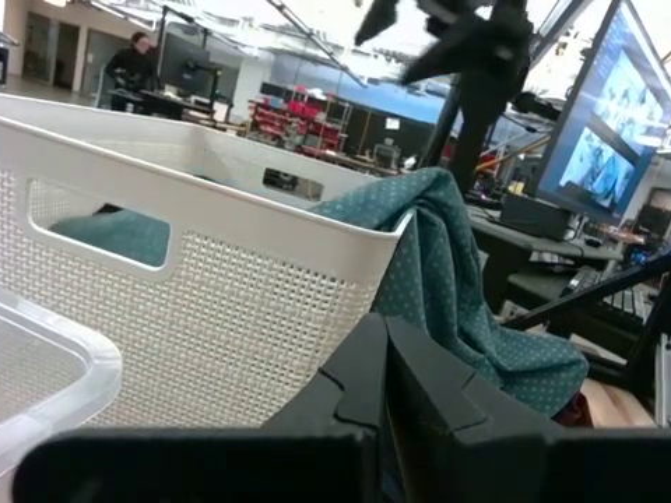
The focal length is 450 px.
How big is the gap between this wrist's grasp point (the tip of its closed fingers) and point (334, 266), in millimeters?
100

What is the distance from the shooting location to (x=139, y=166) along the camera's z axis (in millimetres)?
208

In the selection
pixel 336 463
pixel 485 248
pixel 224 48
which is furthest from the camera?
pixel 224 48

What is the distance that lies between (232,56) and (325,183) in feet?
15.357

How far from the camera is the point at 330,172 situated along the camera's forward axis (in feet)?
1.606

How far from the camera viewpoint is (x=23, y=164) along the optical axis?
22.2 centimetres

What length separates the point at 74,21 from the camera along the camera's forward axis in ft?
14.681

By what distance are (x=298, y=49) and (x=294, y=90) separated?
39.5 cm

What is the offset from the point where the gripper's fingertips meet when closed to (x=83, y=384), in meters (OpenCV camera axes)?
(-0.103, 0.028, 0.054)

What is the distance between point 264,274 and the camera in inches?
8.48

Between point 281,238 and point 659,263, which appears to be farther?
point 659,263

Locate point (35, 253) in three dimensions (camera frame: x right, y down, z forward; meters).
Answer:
(-0.157, 0.001, 0.237)

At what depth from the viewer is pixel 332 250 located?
0.205 metres

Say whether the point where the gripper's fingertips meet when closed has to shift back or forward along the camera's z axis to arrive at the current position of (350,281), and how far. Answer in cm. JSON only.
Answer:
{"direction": "forward", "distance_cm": 10.0}

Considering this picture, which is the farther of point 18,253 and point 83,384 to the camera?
point 18,253

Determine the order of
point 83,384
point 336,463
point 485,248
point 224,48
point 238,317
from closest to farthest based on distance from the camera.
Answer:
point 336,463 < point 83,384 < point 238,317 < point 485,248 < point 224,48

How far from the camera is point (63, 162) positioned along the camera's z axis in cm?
21.7

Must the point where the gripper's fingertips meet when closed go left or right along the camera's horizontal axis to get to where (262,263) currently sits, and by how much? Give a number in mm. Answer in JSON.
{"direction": "left", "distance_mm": 46}

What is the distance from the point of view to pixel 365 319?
10.5cm

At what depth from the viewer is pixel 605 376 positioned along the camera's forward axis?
2.242ft

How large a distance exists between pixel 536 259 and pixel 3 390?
1.042m

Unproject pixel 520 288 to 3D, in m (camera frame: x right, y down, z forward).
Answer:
(0.396, 0.079, 0.958)

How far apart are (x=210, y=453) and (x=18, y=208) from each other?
251 millimetres

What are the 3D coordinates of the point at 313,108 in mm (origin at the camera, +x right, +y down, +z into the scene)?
(-215, -1437, 4559)

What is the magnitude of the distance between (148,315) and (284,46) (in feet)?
15.961

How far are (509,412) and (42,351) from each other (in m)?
0.198

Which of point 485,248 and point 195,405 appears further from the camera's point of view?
point 485,248
